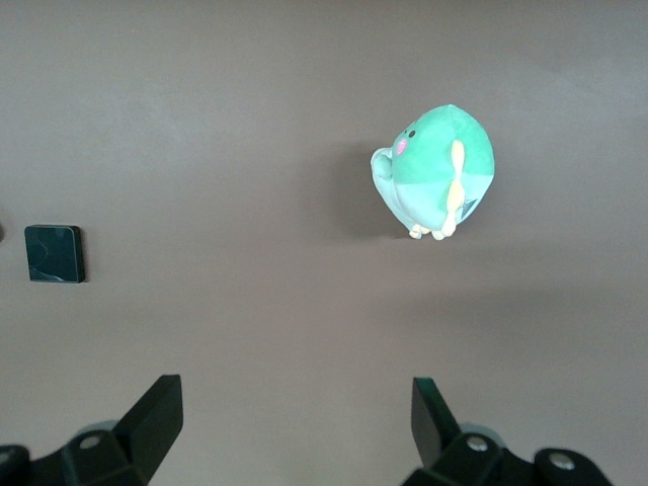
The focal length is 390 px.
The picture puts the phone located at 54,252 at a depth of fifty-six centimetres.
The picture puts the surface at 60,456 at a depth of ten centimetres.
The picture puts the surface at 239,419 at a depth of sixty-three centimetres.
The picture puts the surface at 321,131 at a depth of fifty-four centimetres.
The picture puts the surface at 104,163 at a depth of fifty-five centimetres.
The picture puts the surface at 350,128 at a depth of fifty-four centimetres.
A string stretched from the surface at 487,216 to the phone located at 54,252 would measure sixty-three centimetres.
